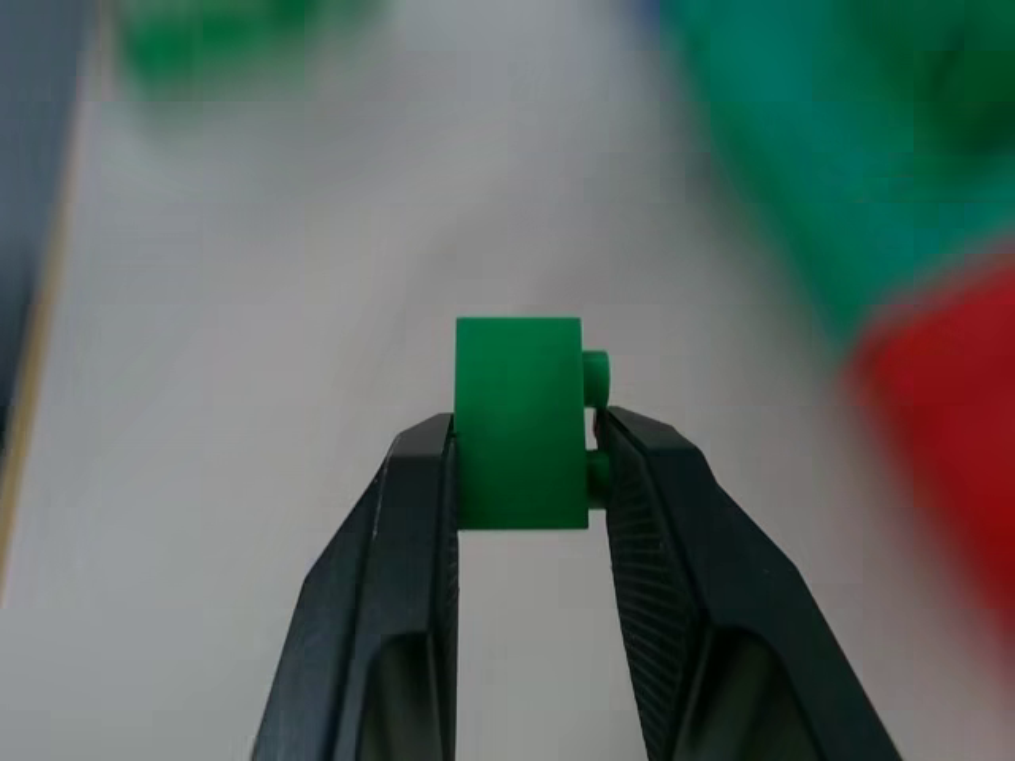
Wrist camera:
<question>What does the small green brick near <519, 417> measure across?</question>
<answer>19 mm</answer>
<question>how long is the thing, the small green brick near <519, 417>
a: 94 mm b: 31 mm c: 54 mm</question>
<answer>b</answer>
